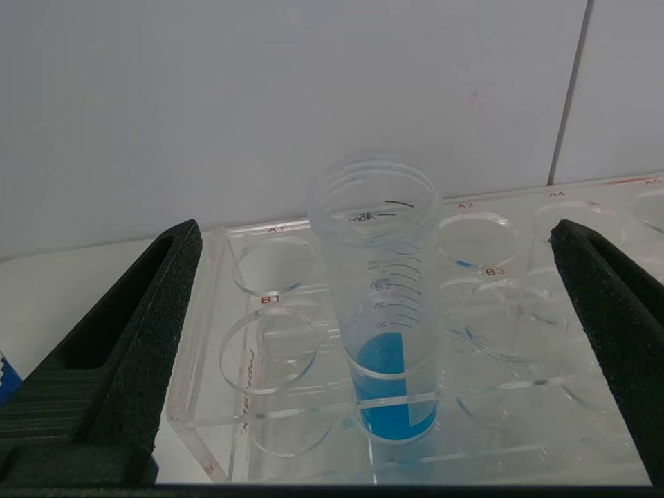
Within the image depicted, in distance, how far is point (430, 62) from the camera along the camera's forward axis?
24.0 centimetres

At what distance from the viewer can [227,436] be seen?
0.204m

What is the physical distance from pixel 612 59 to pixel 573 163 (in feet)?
0.224

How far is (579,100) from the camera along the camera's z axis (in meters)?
0.261

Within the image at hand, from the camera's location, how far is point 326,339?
8.77 inches

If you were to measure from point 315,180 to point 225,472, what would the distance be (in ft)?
0.563

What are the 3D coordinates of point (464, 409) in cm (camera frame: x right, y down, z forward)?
(6.0, 7.2, 19.9)

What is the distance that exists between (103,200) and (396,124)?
193 mm

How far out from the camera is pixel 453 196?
30.3 cm

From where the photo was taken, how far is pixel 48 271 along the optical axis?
0.985 feet

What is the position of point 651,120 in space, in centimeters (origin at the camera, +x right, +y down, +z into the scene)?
(20.1, -8.1, 27.3)

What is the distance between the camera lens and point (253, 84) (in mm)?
243

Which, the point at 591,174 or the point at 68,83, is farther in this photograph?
the point at 591,174

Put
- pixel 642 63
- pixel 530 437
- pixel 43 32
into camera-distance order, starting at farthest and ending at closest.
1. pixel 642 63
2. pixel 43 32
3. pixel 530 437

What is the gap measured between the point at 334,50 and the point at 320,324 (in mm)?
143

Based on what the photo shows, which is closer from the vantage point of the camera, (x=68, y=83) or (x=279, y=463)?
(x=279, y=463)

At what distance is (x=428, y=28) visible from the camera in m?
0.228

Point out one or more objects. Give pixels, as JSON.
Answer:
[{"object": "upright blue tube", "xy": [386, 311]}]
